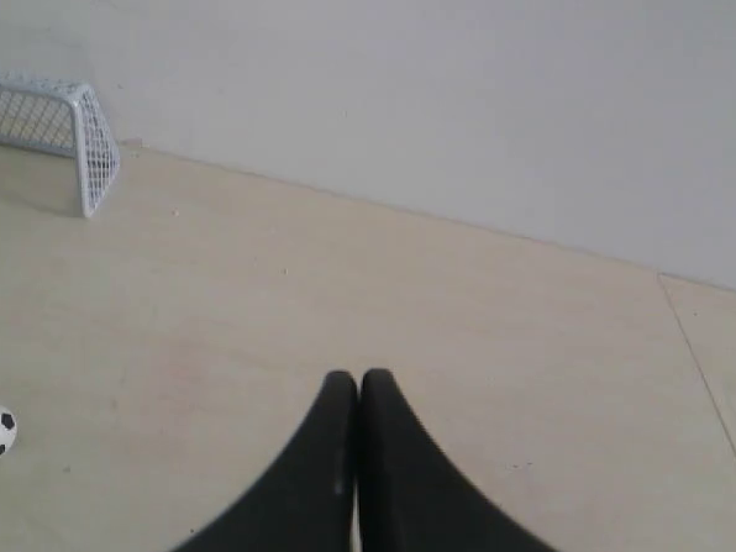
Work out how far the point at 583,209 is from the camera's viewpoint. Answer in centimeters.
63.1 cm
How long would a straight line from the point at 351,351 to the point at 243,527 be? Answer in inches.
17.2 in
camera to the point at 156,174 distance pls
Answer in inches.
24.1 in
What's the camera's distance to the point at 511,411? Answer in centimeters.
49.5 cm
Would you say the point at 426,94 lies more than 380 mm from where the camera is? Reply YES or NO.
YES
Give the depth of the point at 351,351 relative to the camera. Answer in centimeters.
50.3 cm
